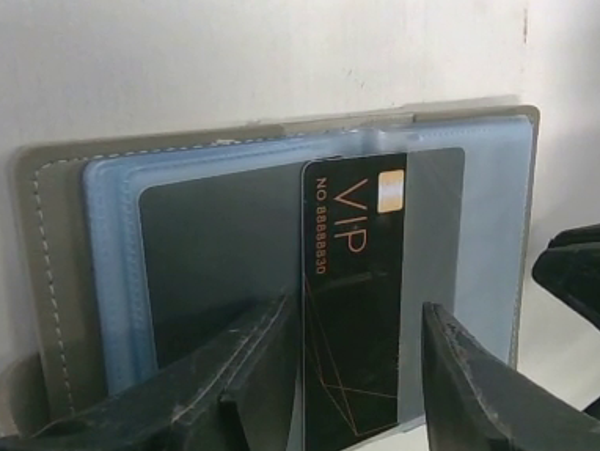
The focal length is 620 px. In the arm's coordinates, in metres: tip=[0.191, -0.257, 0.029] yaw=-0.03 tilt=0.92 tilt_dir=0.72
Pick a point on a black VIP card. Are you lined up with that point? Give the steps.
Black VIP card: at (352, 197)
Where the gripper would land if lowered vertically: (327, 295)
Error right in the image ≈ 0.008 m
Error up in the image ≈ 0.024 m
Image right, in the arm's axes = (cos(yaw), sin(yaw)) = (cos(-0.03), sin(-0.03)) = (1.000, -0.030)
Image up, in the arm's axes = (-sin(yaw), cos(yaw)) = (0.030, 1.000)
Move = error right * image right + error up * image up = 0.008 * (1.000, -0.030) + 0.024 * (0.030, 1.000) = (0.009, 0.024) m
New position = tip + move = (0.191, -0.257) + (0.009, 0.024) = (0.200, -0.233) m
Distance to move = sqrt(0.009^2 + 0.024^2) = 0.026 m
Lined up (within 0.02 m)? 0.026 >= 0.02, so no
